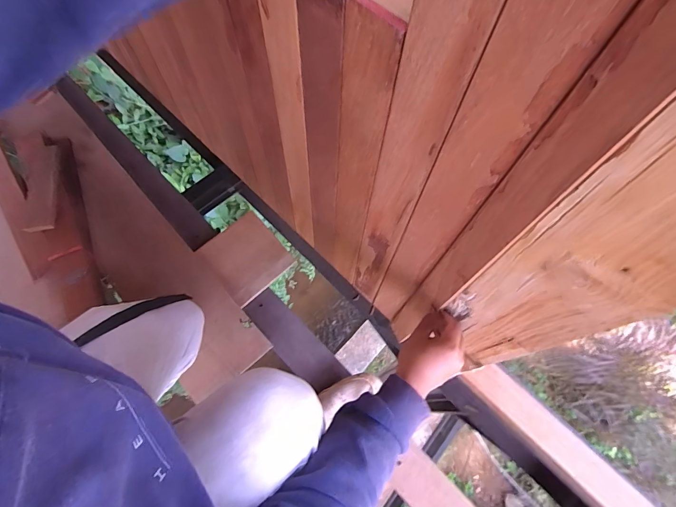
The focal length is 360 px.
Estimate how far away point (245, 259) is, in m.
0.876
